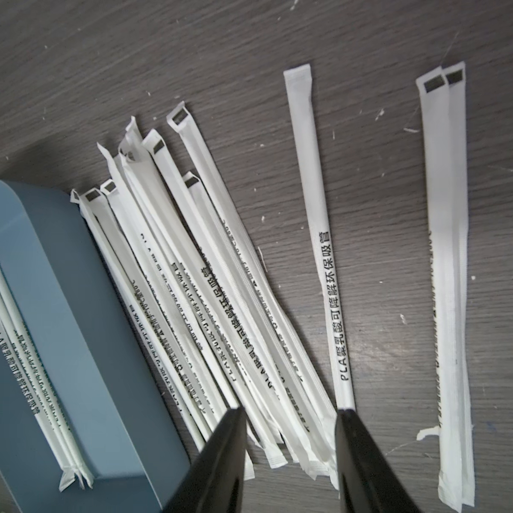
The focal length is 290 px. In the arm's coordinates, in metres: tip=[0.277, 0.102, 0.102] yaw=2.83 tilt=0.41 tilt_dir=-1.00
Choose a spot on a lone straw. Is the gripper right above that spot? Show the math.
Lone straw: pixel (327, 284)
Where the gripper would land: (348, 313)
Error right in the image ≈ -0.013 m
Error up in the image ≈ 0.018 m
Image right, in the arm's axes = (cos(yaw), sin(yaw)) = (cos(2.83), sin(2.83)) = (-0.952, 0.307)
Image up, in the arm's axes = (-sin(yaw), cos(yaw)) = (-0.307, -0.952)
Move = error right · image right + error up · image up = -0.013 · (-0.952, 0.307) + 0.018 · (-0.307, -0.952) = (0.007, -0.021) m
Target = tip + move = (0.277, 0.102) + (0.007, -0.021) = (0.284, 0.081) m
Length of the move = √(0.007² + (-0.021)²) = 0.022 m
Lined up (within 0.02 m)? 0.022 ≥ 0.02, so no
